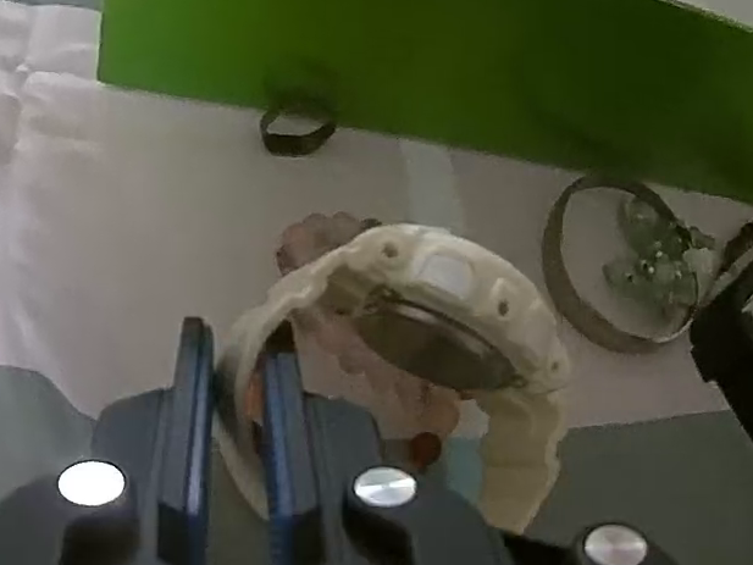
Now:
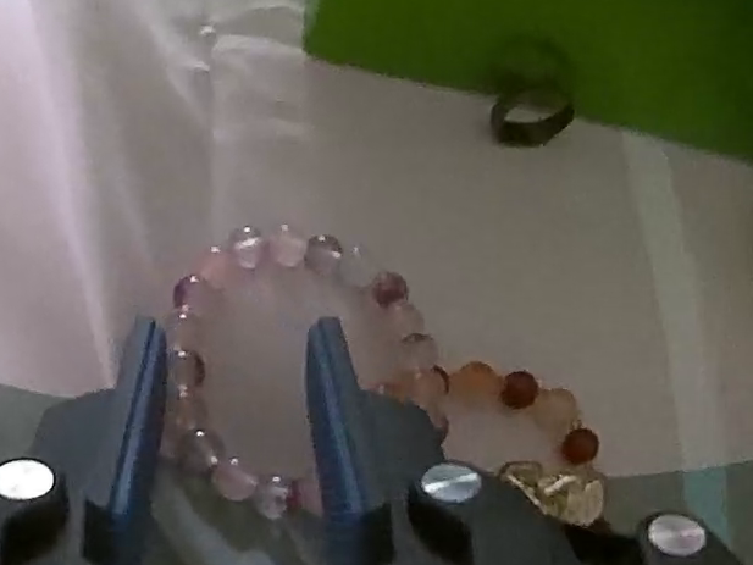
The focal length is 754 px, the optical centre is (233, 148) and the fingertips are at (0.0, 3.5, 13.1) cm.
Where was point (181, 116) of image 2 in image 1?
out of view
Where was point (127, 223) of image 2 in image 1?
out of view
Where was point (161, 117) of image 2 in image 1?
out of view
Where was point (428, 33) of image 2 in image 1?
[197, 62]
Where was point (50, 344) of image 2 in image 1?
out of view
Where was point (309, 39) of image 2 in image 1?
[101, 73]
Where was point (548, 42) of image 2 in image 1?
[319, 65]
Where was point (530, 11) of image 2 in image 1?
[299, 40]
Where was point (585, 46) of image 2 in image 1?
[359, 68]
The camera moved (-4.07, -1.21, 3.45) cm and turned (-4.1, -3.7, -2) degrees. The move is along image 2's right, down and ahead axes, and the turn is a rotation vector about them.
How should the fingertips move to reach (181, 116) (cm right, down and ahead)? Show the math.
Match in image 1: out of view, so can't triangulate
Estimated depth ~ 16.0 cm
Right of the camera = (x - centre x) * depth / focal length = (181 - 233) * 16.0 / 754 = -1.1 cm
Down from the camera = (y - centre y) * depth / focal length = (116 - 148) * 16.0 / 754 = -0.7 cm
From the fingertips = (right, down, depth) - fingertips = (-1.1, -0.7, 16.0) - (0.0, 3.5, 13.1) = (-1.1, -4.2, 2.9) cm
Is that point where the fingertips would close? no
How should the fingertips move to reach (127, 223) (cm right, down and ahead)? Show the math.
Match in image 1: out of view, so can't triangulate
Estimated depth ~ 13.4 cm
Right of the camera = (x - centre x) * depth / focal length = (127 - 233) * 13.4 / 754 = -1.9 cm
Down from the camera = (y - centre y) * depth / focal length = (223 - 148) * 13.4 / 754 = 1.3 cm
From the fingertips = (right, down, depth) - fingertips = (-1.9, 1.3, 13.4) - (0.0, 3.5, 13.1) = (-1.9, -2.2, 0.3) cm
Is that point where the fingertips would close? no
